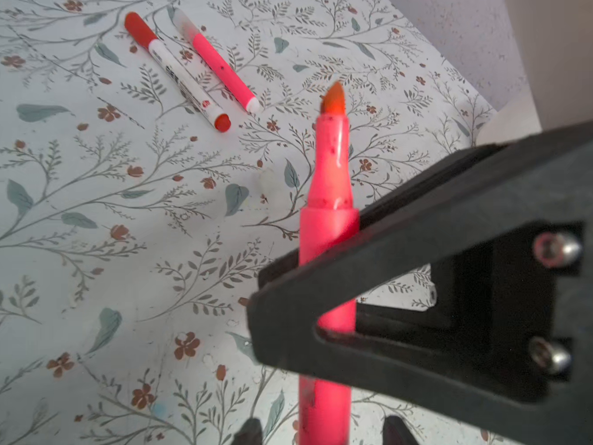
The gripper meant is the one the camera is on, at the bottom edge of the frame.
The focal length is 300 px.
With the gripper as reference, the pink pen at 238,87 sits to the left.
The separation between the fingertips and the flowered table cover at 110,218 measures twenty-two centimetres.
In the gripper's camera frame, the direction toward the pink pen at 238,87 is up.
From where the picture was taken, the pink pen at 238,87 is about thirty centimetres away.
